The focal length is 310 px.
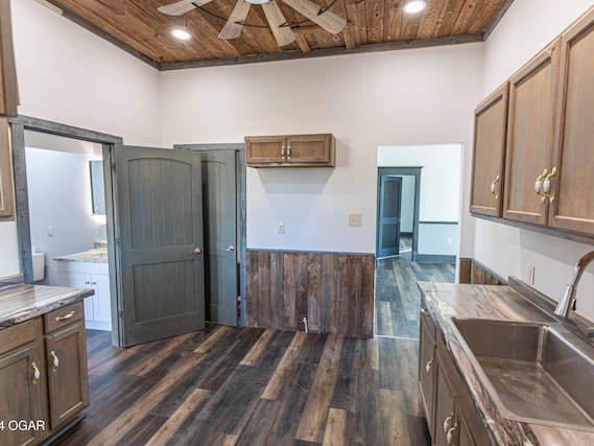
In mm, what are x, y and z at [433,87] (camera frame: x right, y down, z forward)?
(1356, -1346, 3055)

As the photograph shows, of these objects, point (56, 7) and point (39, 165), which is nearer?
point (56, 7)

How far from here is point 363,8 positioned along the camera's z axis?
8.11 ft

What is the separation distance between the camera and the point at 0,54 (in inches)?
30.8

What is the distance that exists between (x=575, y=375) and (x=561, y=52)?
1.23m

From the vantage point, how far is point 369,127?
322 centimetres

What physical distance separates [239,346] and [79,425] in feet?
4.59

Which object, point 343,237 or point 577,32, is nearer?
point 577,32

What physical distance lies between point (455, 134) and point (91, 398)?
3881mm

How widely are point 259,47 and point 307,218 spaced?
1.85m

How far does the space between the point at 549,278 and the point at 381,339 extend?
1934mm

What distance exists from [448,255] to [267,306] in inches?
206

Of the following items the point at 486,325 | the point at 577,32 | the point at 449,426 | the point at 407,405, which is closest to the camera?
the point at 577,32

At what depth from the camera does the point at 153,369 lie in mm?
2784

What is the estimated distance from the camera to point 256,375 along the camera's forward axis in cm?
267

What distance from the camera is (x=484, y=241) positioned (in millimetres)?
2735

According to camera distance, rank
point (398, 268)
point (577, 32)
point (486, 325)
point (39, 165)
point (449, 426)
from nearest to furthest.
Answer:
point (577, 32) < point (449, 426) < point (486, 325) < point (39, 165) < point (398, 268)

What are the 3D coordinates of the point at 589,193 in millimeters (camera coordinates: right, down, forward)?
(911, -92, 955)

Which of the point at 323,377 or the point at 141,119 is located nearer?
the point at 323,377

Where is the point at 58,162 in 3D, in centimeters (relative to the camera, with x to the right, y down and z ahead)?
(-308, -79, 406)

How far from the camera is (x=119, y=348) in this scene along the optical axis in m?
3.17

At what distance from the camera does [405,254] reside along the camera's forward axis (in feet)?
26.2

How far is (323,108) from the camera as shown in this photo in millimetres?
3307
